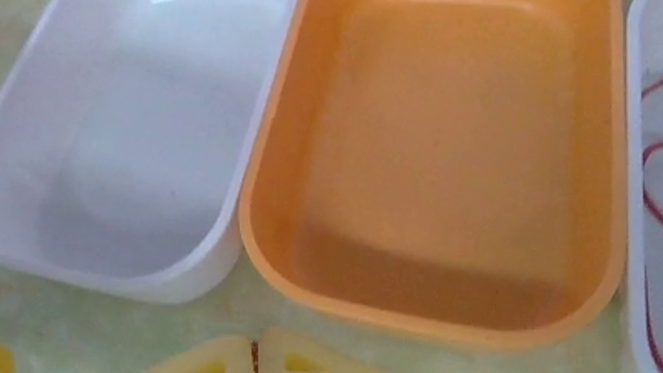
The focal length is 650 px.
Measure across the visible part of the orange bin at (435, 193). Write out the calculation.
Actual size ≈ 16.3 cm
Edge pixels: (264, 124), (624, 134)
Apparent size = sqrt((624 - 264)^2 + (134 - 124)^2) = 360 px
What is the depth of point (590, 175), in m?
0.306
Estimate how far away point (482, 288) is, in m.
0.320
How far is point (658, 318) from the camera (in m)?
0.293
